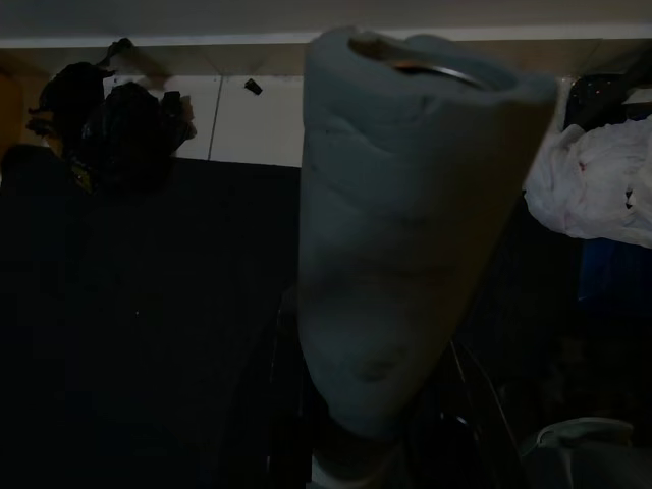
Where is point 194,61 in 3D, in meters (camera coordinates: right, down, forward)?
(-0.243, -0.325, 0.739)

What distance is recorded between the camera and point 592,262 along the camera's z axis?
1.954 feet

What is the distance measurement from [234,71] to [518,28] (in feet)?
1.548

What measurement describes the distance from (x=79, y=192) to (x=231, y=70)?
387mm

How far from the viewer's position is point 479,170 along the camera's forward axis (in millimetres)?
49

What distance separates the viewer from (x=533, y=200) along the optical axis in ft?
1.948

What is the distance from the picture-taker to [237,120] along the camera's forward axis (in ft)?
2.487

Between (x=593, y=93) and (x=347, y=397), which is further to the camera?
(x=593, y=93)

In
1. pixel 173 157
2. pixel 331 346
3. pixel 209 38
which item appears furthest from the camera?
pixel 173 157

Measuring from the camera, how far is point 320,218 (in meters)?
0.055

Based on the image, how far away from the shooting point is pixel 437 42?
6.4cm

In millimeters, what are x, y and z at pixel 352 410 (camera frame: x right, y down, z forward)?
(4, 27, 66)

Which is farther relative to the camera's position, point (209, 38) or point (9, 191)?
point (9, 191)

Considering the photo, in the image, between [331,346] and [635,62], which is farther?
[635,62]

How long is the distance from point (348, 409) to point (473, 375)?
23 millimetres

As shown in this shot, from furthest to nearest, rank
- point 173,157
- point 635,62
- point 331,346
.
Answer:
point 173,157 > point 635,62 > point 331,346

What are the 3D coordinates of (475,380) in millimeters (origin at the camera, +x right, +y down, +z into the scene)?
(25, 23, 70)

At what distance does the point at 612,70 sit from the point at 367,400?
0.725m

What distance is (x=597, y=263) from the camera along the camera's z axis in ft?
1.938

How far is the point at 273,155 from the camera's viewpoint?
732 mm

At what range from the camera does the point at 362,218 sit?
0.052m

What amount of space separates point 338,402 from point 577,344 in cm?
64.3

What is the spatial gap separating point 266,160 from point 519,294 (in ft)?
1.536
